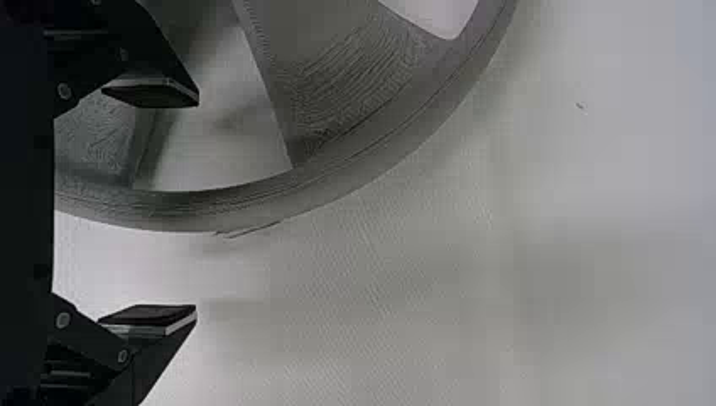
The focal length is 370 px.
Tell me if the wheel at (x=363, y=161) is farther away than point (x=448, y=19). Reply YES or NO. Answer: NO
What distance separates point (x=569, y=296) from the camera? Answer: about 173 millimetres
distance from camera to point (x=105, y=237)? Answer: about 177 millimetres
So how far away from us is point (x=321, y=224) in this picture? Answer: about 176 millimetres
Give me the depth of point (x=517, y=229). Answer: about 176 millimetres
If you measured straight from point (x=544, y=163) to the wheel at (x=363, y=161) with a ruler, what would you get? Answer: about 97 millimetres
